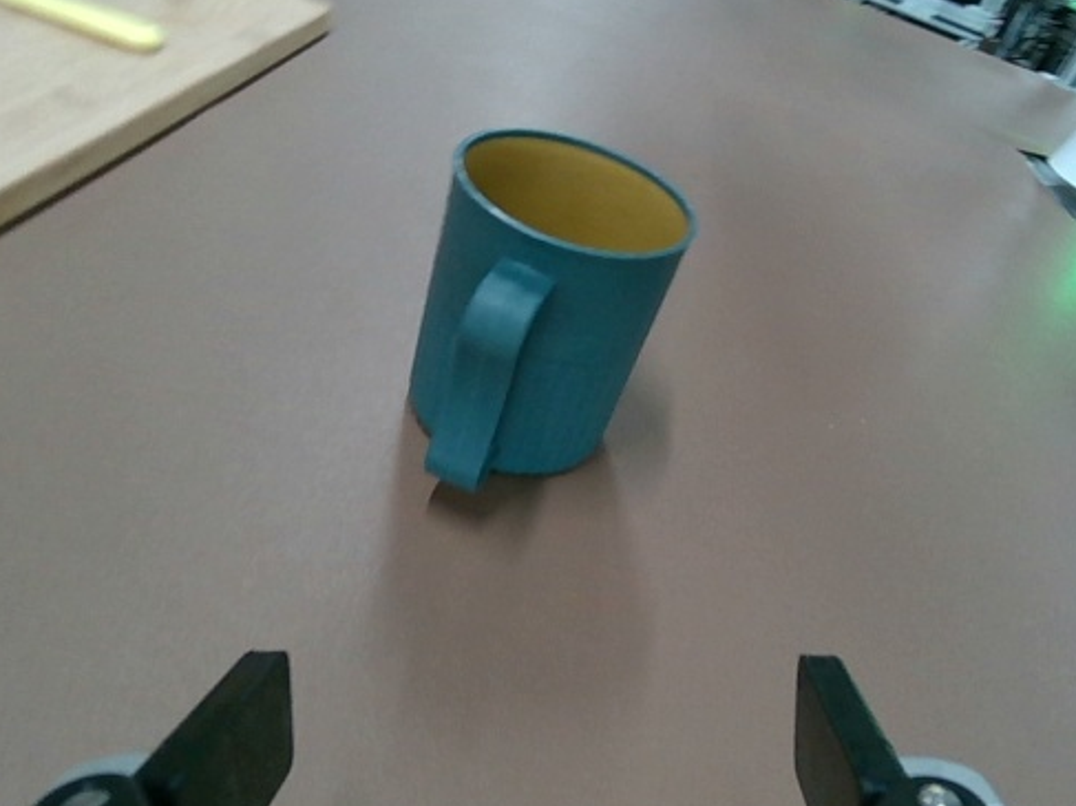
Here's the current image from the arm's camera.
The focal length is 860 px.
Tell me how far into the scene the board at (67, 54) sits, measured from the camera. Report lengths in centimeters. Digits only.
40.2
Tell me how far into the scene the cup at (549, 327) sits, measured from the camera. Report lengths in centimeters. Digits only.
25.3
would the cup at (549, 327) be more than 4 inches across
No
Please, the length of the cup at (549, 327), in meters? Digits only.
0.118
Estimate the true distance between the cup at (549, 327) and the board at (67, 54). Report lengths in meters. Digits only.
0.311
